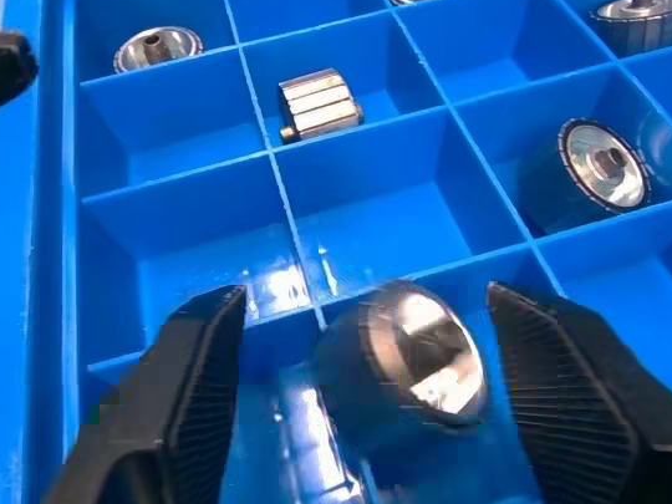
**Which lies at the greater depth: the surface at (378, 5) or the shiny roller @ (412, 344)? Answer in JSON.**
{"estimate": "surface at (378, 5)"}

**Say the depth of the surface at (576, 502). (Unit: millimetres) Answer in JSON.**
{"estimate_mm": 72}

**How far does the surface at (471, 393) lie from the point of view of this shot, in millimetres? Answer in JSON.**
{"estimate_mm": 98}

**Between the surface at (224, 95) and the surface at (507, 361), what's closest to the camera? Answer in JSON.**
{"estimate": "surface at (507, 361)"}

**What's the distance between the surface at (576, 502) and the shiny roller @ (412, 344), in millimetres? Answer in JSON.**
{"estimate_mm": 37}

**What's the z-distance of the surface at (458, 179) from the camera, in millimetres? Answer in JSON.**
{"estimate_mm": 151}

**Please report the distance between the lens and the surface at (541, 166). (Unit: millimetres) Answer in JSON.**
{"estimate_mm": 148}

